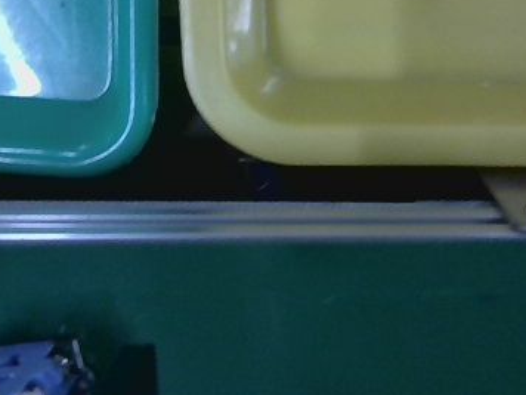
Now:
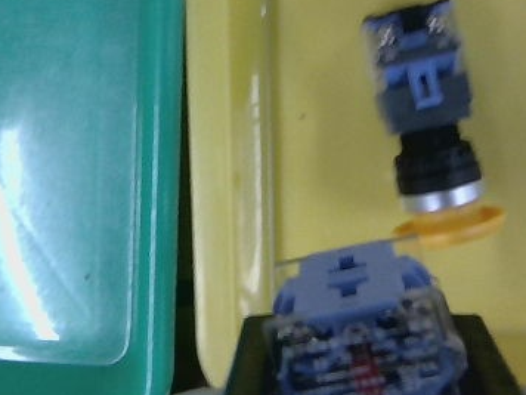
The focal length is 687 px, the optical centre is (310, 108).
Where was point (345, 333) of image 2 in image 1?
moved
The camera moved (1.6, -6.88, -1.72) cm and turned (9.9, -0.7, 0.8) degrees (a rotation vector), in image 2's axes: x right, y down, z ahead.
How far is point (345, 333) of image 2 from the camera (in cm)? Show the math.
Match in image 1: it moved, so can't triangulate
Depth by eye ≈ 12.9 cm
